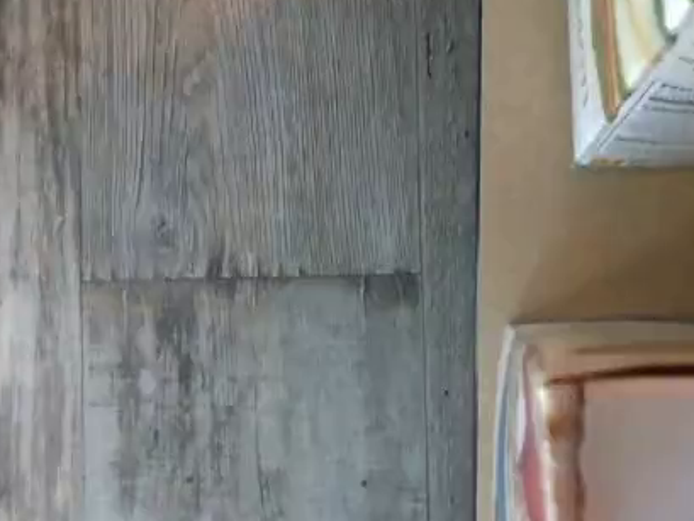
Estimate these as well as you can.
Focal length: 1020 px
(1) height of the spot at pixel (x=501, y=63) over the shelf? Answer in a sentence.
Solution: It's 0 millimetres up.
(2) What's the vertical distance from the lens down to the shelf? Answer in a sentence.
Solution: The camera is at 314 millimetres.
